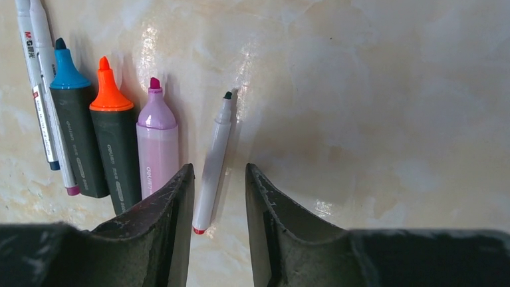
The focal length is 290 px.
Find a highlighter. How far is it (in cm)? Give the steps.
Pixel: (72, 90)
Opposite edges: (58, 39), (100, 197)
Size in pixels = √((100 − 58)² + (197 − 39)²) = 163 px
Real size ≈ 9.9 cm
Distance from the camera = focal length × real size ÷ size in pixels = 290 × 9.9 ÷ 163 = 17.6 cm
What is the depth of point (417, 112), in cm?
11.6
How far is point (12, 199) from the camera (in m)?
0.25
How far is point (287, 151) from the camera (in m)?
0.14
